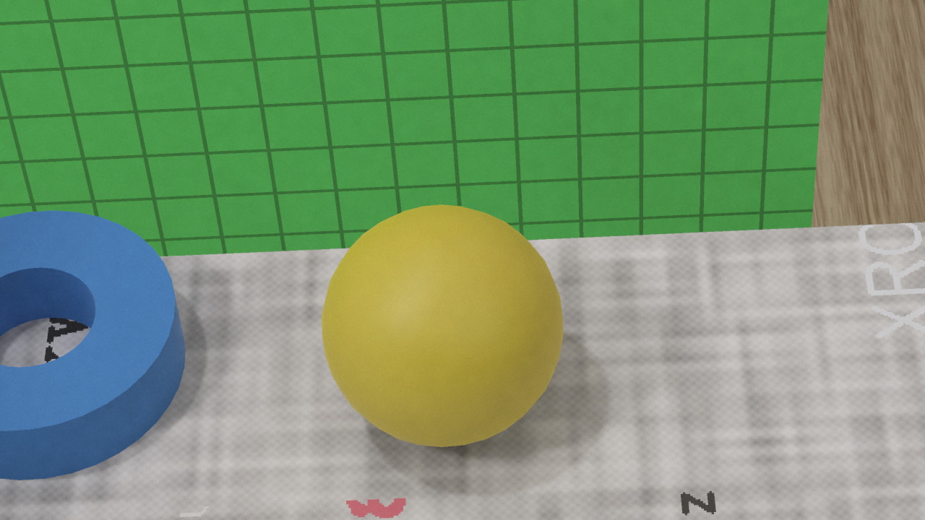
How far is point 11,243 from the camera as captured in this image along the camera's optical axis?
627mm

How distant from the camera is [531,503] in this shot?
0.588 m

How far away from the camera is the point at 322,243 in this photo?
3.810ft

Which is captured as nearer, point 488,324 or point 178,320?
point 488,324

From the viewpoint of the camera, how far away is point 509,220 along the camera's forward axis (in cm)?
115.2

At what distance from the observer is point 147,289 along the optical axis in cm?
61.4

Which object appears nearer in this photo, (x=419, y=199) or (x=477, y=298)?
(x=477, y=298)

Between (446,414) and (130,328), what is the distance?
87 mm

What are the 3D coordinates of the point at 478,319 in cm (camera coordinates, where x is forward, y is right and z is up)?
(56.2, 0.3, -1.3)

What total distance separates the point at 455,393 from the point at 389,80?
1.746ft

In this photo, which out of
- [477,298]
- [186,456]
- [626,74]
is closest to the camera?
[477,298]

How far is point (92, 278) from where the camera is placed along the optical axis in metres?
0.618

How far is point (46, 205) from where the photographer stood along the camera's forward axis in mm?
1140

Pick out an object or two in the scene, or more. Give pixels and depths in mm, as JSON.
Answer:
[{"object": "ball", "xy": [442, 326], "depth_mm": 560}]

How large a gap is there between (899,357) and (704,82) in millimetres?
487

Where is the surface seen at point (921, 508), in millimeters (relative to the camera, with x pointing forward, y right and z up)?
(581, 106, -58)

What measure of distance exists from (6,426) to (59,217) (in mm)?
67

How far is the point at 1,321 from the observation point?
629 mm
